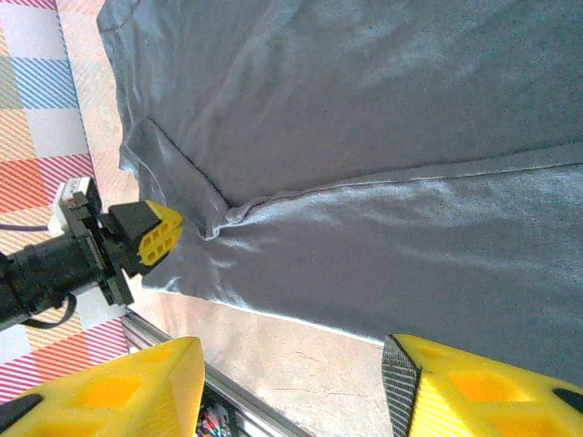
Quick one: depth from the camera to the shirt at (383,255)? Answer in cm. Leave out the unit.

24.9

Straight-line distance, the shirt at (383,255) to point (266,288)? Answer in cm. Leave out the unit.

14.4

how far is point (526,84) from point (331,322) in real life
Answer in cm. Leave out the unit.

21.4

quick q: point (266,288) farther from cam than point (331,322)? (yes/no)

Yes

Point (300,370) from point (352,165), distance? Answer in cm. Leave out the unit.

21.3

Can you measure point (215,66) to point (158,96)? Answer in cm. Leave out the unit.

12.4

